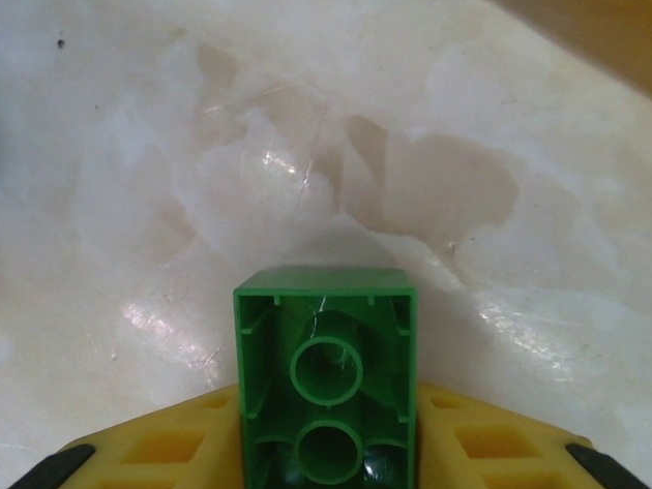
As far as I can tell, the surface at (90, 452) is 0.06 m from the camera.
The surface at (541, 58) has a depth from the camera of 0.08 m.
The camera depth at the green brick near (327, 338) is 0.07 m.
In camera coordinates, the surface at (473, 77) has a depth of 0.08 m.
